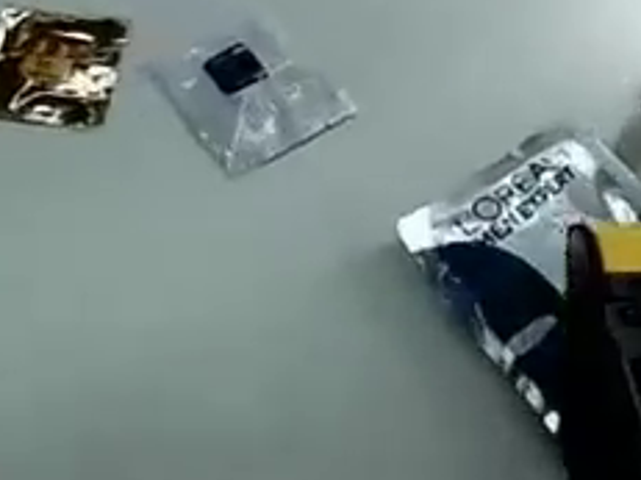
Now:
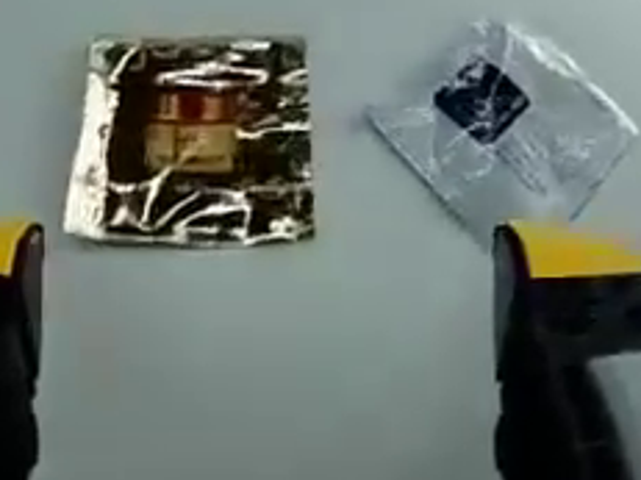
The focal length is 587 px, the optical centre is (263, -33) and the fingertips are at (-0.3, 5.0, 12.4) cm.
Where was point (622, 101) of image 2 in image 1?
[357, 92]
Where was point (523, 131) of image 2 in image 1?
[257, 91]
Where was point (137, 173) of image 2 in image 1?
[12, 81]
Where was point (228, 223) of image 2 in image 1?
[49, 113]
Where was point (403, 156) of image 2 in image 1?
[172, 95]
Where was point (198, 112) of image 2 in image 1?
[55, 50]
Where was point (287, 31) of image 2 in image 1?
[122, 15]
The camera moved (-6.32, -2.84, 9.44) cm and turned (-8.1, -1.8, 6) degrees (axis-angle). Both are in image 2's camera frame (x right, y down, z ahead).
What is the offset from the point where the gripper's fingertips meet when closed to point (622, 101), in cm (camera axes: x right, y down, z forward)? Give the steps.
Same point in image 1: (357, 92)
Lens distortion: too large to triangulate
Depth ≈ 15.4 cm
Right of the camera ≈ 11.2 cm
Down from the camera ≈ 4.2 cm
Offset = (right, down, depth) − fingertips = (11.2, 4.2, 15.4) − (-0.3, 5.0, 12.4) = (11.5, -0.8, 3.0) cm
Between the fingers? no
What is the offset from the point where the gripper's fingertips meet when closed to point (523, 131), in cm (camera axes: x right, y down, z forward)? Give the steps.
Same point in image 1: (257, 91)
Lens distortion: too large to triangulate
Depth ≈ 15.0 cm
Right of the camera ≈ 7.4 cm
Down from the camera ≈ 4.7 cm
Offset = (right, down, depth) − fingertips = (7.4, 4.7, 15.0) − (-0.3, 5.0, 12.4) = (7.7, -0.3, 2.6) cm
Between the fingers? no
